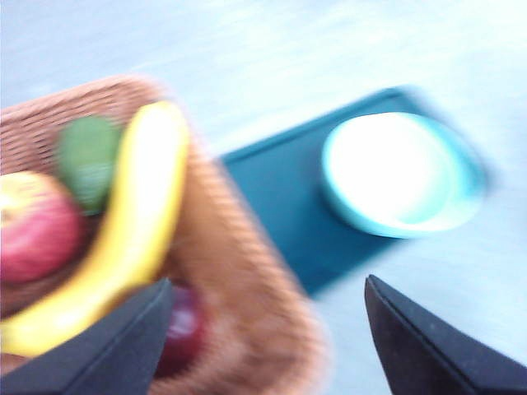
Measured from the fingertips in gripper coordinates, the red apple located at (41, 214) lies 14.6 centimeters left, 2.2 centimeters down and 11.5 centimeters forward.
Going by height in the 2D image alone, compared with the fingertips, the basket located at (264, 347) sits lower.
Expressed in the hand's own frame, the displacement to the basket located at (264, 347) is 0.4 centimeters left, 11.9 centimeters down and 10.4 centimeters forward.
